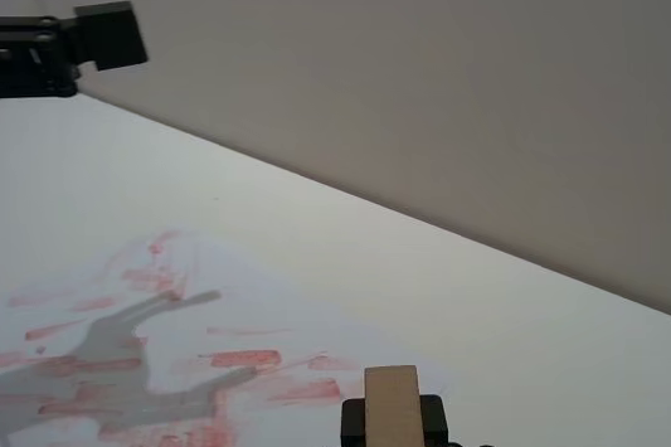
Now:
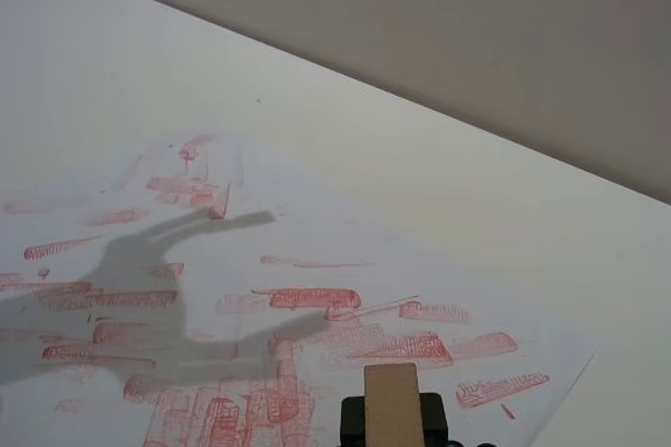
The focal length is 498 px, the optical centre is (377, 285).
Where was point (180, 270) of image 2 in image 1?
[145, 341]
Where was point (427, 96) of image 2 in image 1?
[354, 187]
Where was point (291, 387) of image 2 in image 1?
[222, 424]
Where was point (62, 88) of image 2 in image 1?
[56, 198]
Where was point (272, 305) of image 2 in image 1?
[213, 365]
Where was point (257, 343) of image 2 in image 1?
[199, 393]
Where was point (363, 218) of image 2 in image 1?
[290, 293]
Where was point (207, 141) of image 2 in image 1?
[172, 236]
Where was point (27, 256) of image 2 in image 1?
[28, 338]
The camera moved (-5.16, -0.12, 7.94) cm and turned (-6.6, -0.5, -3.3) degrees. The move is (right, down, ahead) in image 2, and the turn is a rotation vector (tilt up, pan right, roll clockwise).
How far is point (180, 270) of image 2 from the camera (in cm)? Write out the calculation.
Same point in image 1: (145, 341)
Lens distortion: small
Without the rotation = (145, 341) rotated by (6.6, 0.5, 3.3) degrees = (150, 270)
Parallax in x = 150 - 180 = -30 px
Pixels from centre = 150 - 377 = -227 px
Depth = (focal length * move right - pixels from centre * move ahead) / parallax = (498 * (-5.16) - (-227) * 7.94) / (-30) = (-2569.68 - (-1802.38)) / (-30) = -767.3 / (-30) = 25.6 cm
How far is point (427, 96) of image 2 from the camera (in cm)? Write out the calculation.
Same point in image 1: (354, 187)
Lens distortion: small
Without the rotation = (354, 187) rotated by (6.6, 0.5, 3.3) degrees = (365, 125)
Parallax in x = 365 - 427 = -62 px
Pixels from centre = 365 - 377 = -12 px
Depth = (focal length * move right - pixels from centre * move ahead) / parallax = (498 * (-5.16) - (-12) * 7.94) / (-62) = (-2569.68 - (-95.28)) / (-62) = -2474.4 / (-62) = 39.9 cm
